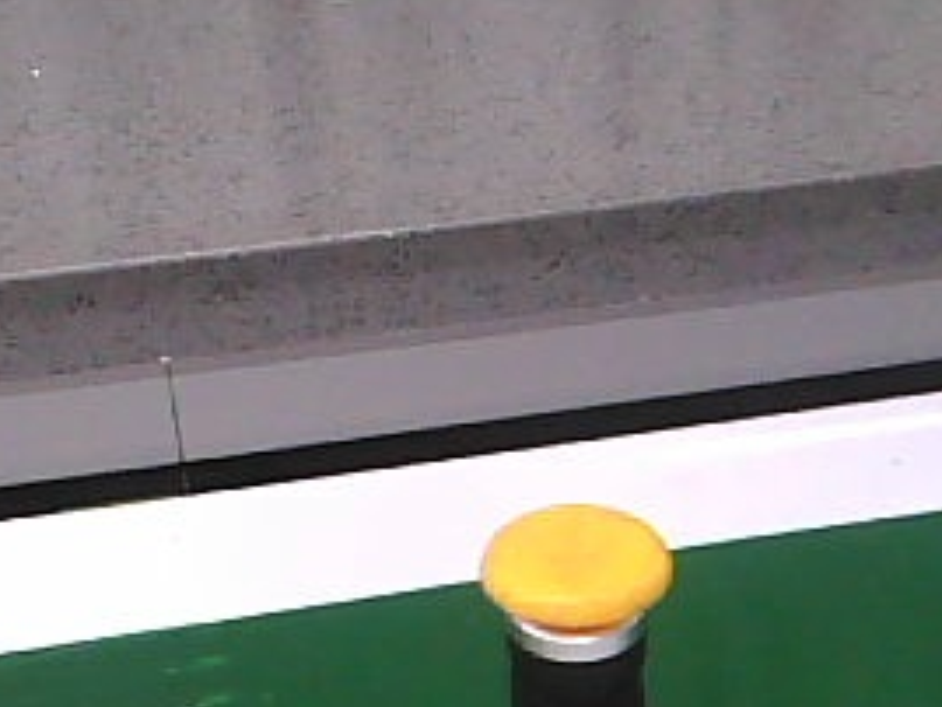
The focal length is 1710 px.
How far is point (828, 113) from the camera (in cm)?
63.1
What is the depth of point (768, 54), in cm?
68.2
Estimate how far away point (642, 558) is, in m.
0.329
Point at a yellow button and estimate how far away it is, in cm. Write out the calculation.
Pixel: (569, 565)
Edge pixels: (485, 568), (670, 568)
Apparent size = 670 - 485 = 185 px
Actual size ~ 3.5 cm
Depth = focal length * actual size / apparent size = 1710 * 3.5 / 185 = 32.4 cm
